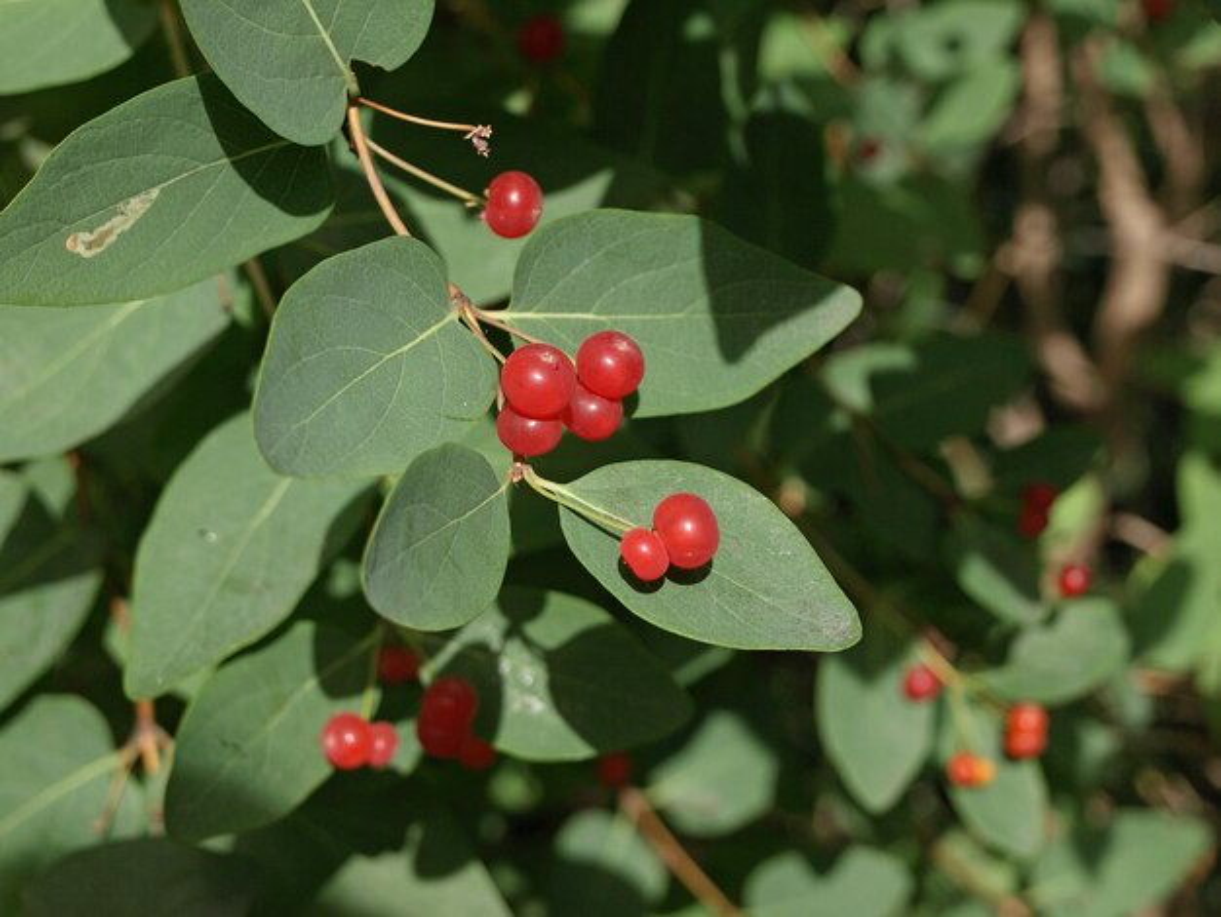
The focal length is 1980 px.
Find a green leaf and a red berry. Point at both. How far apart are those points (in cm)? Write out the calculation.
Green leaf: pixel (675, 305), depth ≈ 22.0 cm
Red berry: pixel (687, 529), depth ≈ 20.2 cm
Gap across the image ≈ 2.4 cm
Depth gap = 22.0 − 20.2 = 1.8 cm
Total distance = √(gap across the image² + depth gap²) = √(2.4² + 1.8²) = 3.0 cm
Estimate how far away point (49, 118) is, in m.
0.278
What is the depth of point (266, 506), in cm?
24.7
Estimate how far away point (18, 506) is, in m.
0.277
